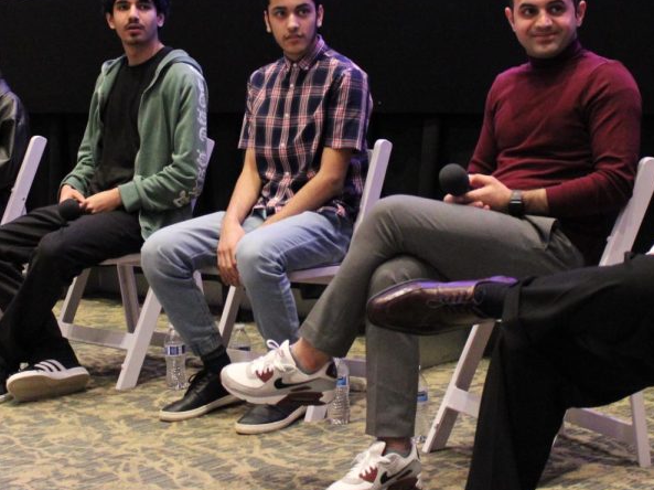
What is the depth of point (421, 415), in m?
2.803
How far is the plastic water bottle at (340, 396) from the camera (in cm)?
312.1
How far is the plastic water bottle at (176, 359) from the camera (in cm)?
350.8
